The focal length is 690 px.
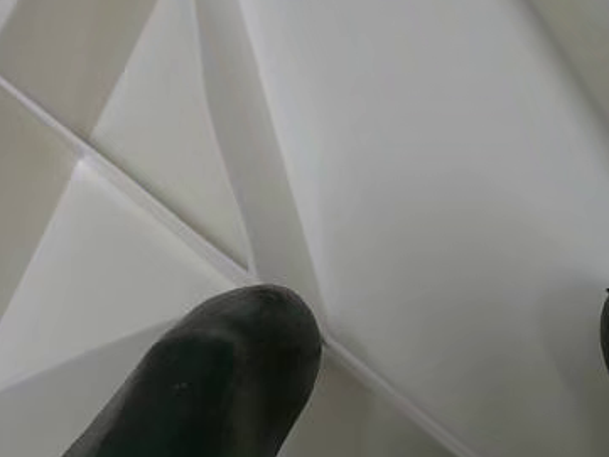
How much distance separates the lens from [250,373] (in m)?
0.077

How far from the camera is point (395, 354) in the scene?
118 mm

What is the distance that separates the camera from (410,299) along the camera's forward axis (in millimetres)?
123

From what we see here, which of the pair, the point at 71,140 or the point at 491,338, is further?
the point at 71,140

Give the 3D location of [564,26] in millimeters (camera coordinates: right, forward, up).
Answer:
(51, 131, 40)

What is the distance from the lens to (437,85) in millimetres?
141

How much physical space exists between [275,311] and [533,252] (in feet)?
0.170

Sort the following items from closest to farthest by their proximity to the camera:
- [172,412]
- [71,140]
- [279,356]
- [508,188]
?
1. [172,412]
2. [279,356]
3. [508,188]
4. [71,140]

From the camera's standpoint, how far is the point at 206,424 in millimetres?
65

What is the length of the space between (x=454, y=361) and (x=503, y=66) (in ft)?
0.201

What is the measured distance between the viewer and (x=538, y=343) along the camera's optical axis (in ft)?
0.366

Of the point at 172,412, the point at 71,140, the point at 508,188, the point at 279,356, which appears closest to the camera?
the point at 172,412

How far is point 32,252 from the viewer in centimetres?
16.6

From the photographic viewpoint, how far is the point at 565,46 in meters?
0.131

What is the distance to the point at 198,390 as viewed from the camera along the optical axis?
68 mm

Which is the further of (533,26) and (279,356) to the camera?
(533,26)

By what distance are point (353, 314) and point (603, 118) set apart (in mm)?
58

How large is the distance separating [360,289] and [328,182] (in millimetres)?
24

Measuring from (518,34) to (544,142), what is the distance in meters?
0.028

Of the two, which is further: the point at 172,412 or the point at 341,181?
the point at 341,181

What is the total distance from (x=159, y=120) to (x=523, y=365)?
0.101m

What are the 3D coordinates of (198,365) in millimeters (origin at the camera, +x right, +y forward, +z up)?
(-11, 72, -14)

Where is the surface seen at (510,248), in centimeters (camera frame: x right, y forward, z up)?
(3.7, 11.9, -0.4)
